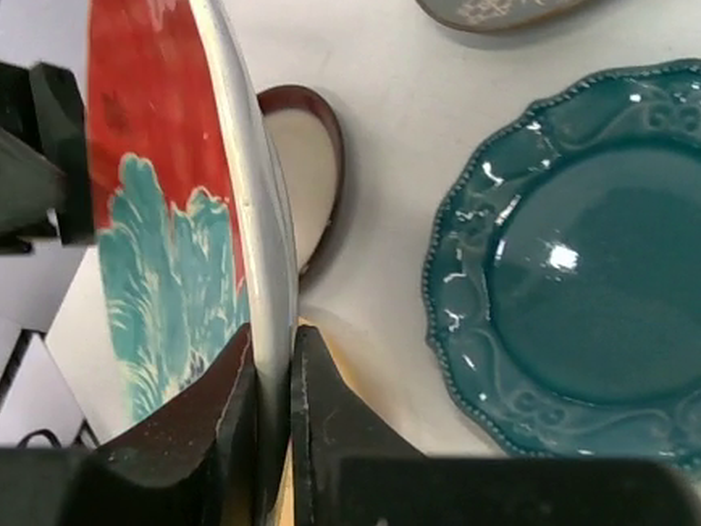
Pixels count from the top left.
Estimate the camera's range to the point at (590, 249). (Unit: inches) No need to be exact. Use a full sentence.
The distance between the lens and the point at (590, 249) is 13 inches.

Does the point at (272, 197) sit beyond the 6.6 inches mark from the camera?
Nope.

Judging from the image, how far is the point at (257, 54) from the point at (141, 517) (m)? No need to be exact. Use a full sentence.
The point at (257, 54) and the point at (141, 517) are 0.61 metres apart.

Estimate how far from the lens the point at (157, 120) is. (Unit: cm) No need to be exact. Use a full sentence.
Measured from the camera, the point at (157, 120) is 23 centimetres away.

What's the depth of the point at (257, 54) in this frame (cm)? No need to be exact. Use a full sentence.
The z-distance from the camera to the point at (257, 54) is 60 centimetres.

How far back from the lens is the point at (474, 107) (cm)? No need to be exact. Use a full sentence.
The point at (474, 107) is at a depth of 42 centimetres.

